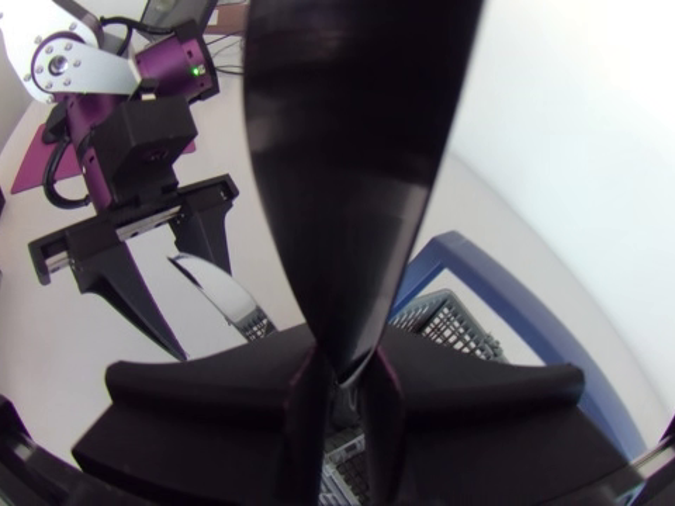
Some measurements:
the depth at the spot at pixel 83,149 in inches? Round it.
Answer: I'd estimate 6 in.
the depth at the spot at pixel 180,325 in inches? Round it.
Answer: I'd estimate 11 in.
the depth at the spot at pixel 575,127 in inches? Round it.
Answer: I'd estimate 17 in.
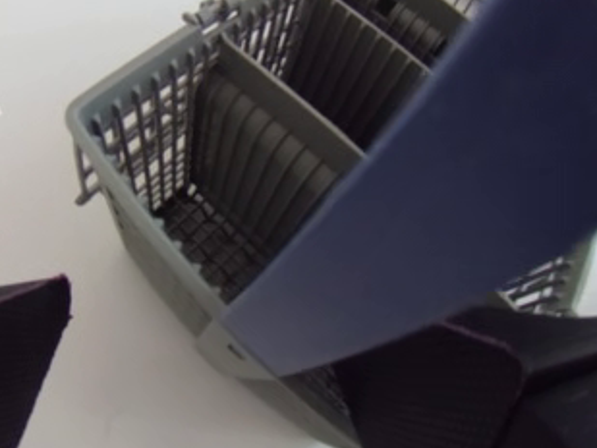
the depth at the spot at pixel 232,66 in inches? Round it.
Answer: I'd estimate 6 in.
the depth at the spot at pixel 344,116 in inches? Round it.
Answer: I'd estimate 8 in.
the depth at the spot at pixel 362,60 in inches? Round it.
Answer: I'd estimate 7 in.
